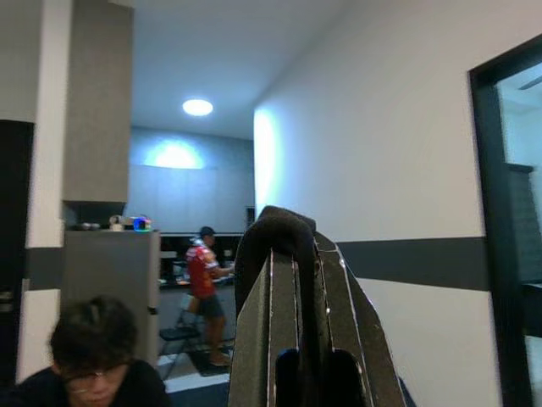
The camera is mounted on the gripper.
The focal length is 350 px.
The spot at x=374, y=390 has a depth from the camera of 6.0 cm.
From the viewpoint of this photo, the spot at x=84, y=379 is 69.5 cm away.
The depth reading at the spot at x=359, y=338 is 6.8 cm.
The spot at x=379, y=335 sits 7.0 cm from the camera.
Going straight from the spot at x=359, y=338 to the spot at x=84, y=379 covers 81.4 cm.
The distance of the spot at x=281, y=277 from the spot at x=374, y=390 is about 3.1 cm.
